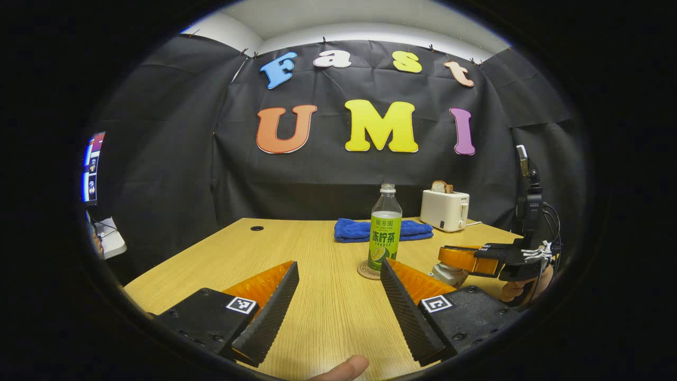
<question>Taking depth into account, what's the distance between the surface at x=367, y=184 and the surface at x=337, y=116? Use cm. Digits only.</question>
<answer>37.6</answer>
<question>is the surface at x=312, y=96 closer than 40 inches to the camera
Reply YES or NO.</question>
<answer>YES</answer>
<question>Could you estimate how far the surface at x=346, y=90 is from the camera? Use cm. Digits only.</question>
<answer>68.5</answer>
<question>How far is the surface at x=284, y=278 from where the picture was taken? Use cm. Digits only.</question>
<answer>10.5</answer>
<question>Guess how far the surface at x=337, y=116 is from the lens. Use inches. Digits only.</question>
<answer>27.5</answer>
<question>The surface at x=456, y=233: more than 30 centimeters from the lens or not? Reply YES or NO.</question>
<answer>YES</answer>
